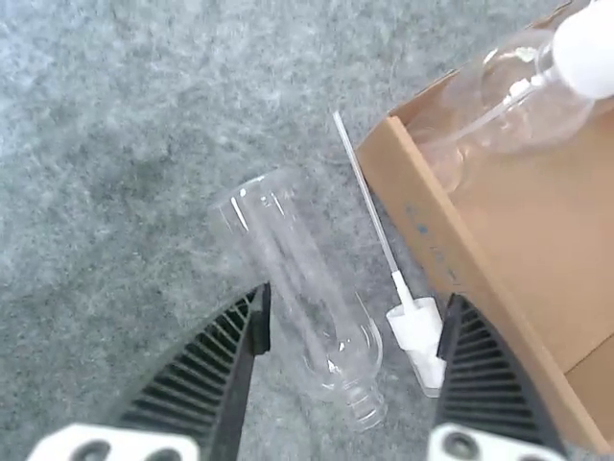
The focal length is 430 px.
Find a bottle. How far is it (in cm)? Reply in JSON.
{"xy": [324, 336], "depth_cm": 21.9}
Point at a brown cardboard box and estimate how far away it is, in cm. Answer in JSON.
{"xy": [521, 242], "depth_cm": 26.9}
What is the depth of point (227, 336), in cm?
11.0
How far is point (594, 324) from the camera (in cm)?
26.6
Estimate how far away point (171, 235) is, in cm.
22.6
